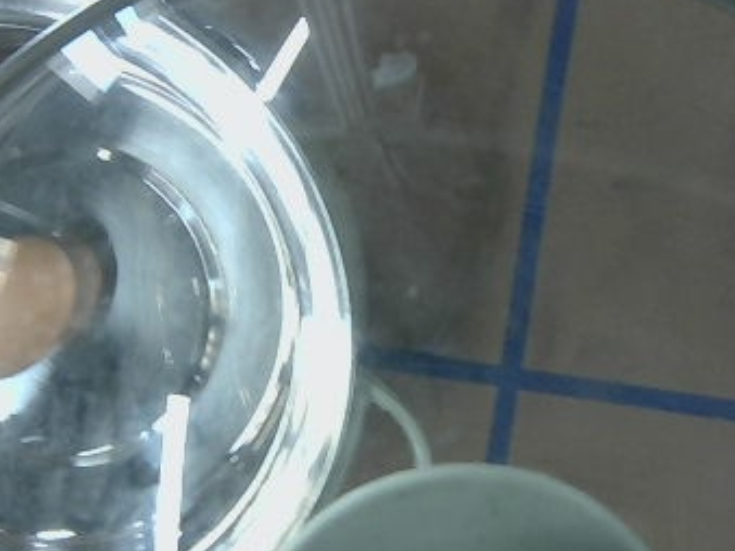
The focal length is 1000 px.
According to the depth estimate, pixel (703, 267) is 18.0 in from the camera.
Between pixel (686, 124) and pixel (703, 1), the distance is 11.1 in.
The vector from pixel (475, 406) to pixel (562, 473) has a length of 2.0 in.
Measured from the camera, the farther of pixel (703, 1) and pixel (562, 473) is pixel (562, 473).
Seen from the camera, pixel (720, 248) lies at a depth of 18.0 in.
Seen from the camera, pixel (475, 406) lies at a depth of 18.2 in.
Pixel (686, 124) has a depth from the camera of 17.3 in.
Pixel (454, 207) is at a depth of 16.8 in.
